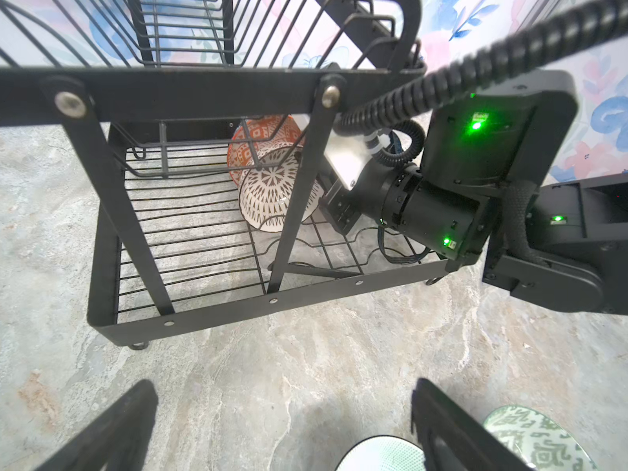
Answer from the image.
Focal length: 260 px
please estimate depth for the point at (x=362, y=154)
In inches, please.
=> 9.9 in
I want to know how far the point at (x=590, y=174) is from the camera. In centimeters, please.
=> 63.3 cm
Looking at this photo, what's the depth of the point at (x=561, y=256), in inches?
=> 7.4 in
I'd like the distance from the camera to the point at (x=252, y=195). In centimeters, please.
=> 33.5 cm
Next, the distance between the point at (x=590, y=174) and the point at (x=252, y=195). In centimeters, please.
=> 72.7 cm
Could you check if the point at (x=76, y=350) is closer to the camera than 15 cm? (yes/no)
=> no
